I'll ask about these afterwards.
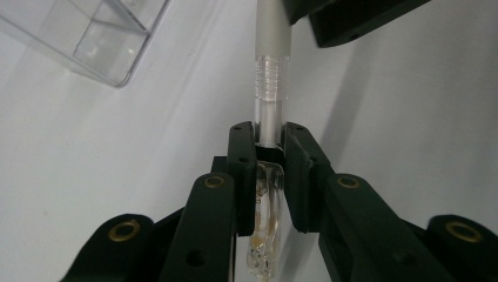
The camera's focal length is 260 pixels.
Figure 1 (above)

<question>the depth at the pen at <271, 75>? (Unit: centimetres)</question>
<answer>Approximately 9.8 centimeters.</answer>
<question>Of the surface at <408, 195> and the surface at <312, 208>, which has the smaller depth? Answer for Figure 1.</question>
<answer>The surface at <312, 208>.</answer>
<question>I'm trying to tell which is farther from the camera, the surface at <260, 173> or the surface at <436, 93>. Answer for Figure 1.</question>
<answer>The surface at <436, 93>.</answer>
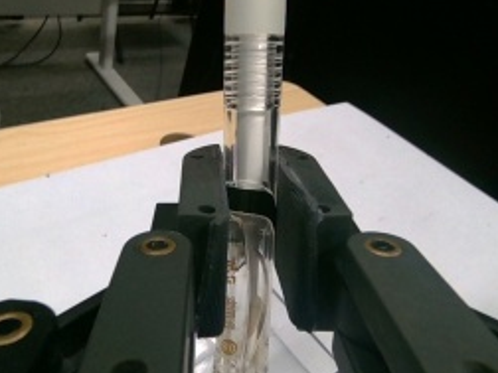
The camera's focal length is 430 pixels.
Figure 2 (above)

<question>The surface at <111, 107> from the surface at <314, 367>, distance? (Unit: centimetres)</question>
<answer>Approximately 152.6 centimeters.</answer>
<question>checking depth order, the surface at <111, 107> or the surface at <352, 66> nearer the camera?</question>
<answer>The surface at <352, 66>.</answer>
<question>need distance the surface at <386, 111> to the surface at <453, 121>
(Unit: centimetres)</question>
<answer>Approximately 17.7 centimeters.</answer>
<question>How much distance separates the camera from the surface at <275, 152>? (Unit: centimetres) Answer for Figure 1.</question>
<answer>Approximately 10.1 centimeters.</answer>
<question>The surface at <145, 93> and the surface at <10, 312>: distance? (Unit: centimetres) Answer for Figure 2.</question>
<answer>Approximately 175.5 centimeters.</answer>
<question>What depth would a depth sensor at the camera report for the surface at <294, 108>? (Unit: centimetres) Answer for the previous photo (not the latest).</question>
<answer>Approximately 14.5 centimeters.</answer>
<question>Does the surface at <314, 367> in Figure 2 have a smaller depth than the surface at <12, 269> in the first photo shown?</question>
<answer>No.</answer>
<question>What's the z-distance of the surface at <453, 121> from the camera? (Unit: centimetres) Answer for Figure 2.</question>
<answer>Approximately 83.3 centimeters.</answer>
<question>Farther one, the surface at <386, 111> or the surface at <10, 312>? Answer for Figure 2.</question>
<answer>The surface at <386, 111>.</answer>
